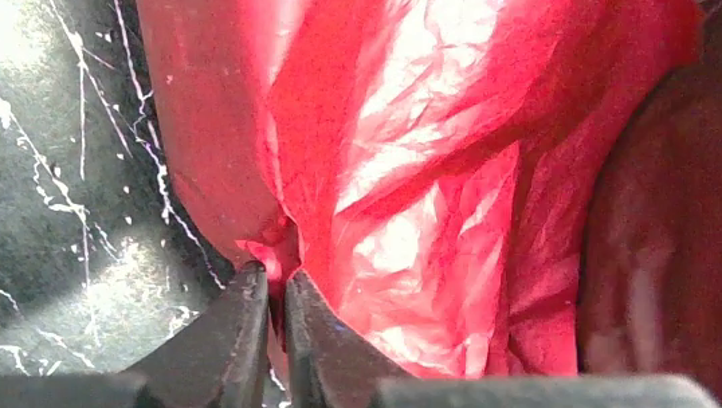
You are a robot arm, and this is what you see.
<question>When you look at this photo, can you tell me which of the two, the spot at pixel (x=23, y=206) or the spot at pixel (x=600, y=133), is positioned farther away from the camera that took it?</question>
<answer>the spot at pixel (x=600, y=133)</answer>
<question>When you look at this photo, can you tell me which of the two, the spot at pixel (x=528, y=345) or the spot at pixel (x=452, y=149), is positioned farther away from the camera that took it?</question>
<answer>the spot at pixel (x=528, y=345)</answer>
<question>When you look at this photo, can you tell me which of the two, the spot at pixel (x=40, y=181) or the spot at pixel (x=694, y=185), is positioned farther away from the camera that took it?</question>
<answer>the spot at pixel (x=694, y=185)</answer>
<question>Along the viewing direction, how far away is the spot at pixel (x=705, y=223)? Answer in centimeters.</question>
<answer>21.0 cm</answer>
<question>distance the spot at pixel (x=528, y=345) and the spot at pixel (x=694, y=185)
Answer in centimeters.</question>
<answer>8.9 cm</answer>
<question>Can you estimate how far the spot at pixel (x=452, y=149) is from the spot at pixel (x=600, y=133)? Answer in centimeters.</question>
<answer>7.0 cm</answer>
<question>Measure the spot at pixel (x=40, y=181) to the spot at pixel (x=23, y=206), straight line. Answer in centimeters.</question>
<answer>0.9 cm</answer>
